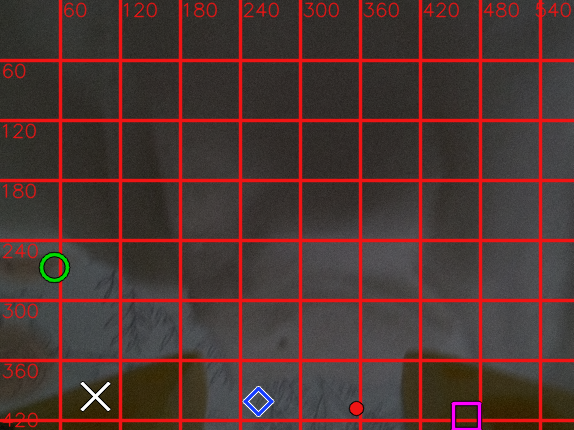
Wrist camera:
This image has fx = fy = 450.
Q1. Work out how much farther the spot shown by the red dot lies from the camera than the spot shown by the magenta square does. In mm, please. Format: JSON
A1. {"result_mm": 117}

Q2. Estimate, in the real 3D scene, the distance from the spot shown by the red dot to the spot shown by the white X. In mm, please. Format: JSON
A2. {"result_mm": 132}

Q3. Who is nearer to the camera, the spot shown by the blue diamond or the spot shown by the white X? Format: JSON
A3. {"result": "spot shown by the white X"}

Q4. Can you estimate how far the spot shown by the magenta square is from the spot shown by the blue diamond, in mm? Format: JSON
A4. {"result_mm": 116}

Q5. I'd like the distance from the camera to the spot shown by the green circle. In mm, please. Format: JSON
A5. {"result_mm": 130}

